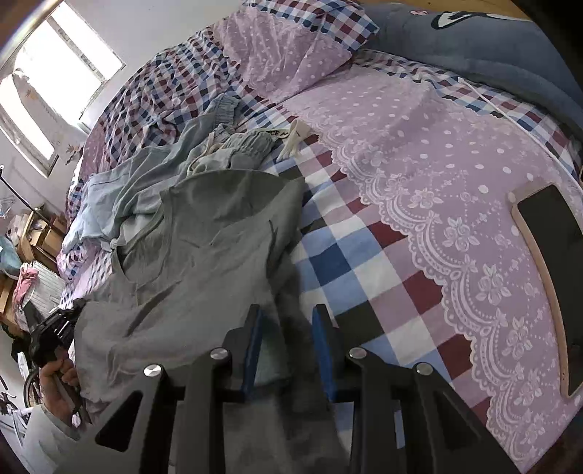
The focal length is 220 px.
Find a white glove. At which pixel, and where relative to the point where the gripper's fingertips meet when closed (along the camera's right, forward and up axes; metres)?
(294, 142), offset (0.008, 0.140, 0.181)

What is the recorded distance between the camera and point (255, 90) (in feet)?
1.491

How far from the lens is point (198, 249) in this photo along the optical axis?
0.237m

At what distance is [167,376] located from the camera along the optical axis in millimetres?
66

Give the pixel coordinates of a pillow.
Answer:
[284, 47]

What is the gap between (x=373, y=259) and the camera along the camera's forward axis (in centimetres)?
14.3

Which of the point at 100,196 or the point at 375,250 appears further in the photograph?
the point at 100,196

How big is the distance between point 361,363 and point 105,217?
0.704 meters

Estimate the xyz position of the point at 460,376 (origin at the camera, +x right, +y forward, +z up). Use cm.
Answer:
(9.9, 8.5, -7.1)

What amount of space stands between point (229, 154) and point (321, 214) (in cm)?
15.7

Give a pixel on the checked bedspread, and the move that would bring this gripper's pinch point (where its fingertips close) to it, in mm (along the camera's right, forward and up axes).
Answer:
(349, 262), offset (42, 21, 30)

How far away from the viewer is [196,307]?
0.170 m

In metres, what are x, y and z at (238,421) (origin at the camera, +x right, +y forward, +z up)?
(-0.031, 0.111, -0.107)

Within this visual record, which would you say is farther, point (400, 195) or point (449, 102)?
point (449, 102)

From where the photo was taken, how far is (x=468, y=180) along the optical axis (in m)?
0.131

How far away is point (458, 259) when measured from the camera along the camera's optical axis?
0.371 feet

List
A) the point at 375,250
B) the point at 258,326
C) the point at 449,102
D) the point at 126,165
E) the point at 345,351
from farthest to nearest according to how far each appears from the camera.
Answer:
1. the point at 126,165
2. the point at 449,102
3. the point at 375,250
4. the point at 258,326
5. the point at 345,351

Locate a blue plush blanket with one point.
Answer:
[492,47]

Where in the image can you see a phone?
(547,277)

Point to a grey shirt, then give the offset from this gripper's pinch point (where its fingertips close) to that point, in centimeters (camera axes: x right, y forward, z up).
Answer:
(204, 247), offset (-9.2, 10.4, 4.2)

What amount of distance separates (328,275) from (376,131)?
0.192m

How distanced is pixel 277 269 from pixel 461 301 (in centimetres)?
13.0

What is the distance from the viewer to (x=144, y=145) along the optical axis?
0.494m
